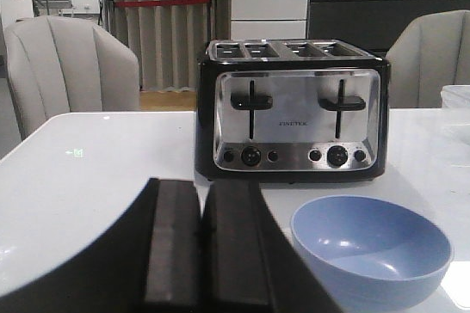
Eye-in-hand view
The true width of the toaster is 25.1 centimeters.
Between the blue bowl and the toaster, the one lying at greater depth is the toaster.
